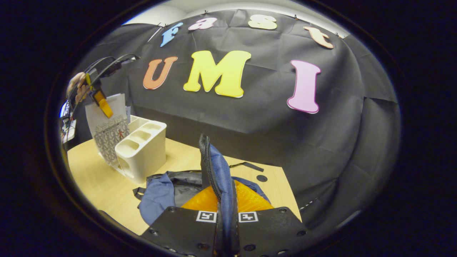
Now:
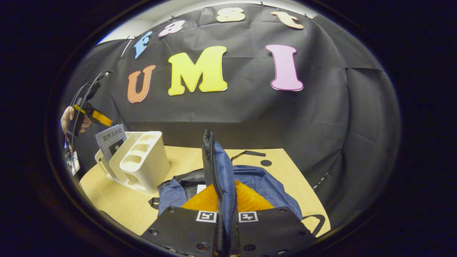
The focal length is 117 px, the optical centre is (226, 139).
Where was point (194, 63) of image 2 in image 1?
[216, 63]
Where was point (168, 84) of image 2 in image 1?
[185, 78]
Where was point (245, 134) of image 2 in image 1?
[248, 145]
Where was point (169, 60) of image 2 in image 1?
[192, 55]
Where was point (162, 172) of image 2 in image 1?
[156, 164]
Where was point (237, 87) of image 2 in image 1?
[252, 98]
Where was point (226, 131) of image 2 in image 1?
[230, 139]
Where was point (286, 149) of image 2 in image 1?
[284, 168]
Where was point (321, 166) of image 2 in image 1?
[313, 190]
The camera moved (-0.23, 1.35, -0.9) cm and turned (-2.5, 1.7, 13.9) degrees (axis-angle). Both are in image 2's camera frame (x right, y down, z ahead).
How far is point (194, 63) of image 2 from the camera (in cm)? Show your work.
Match in image 1: (216, 63)
Lens distortion: too large to triangulate
Depth ≈ 49.1 cm
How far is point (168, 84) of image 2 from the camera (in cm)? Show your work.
Match in image 1: (185, 78)
Lens distortion: too large to triangulate
Depth ≈ 55.9 cm
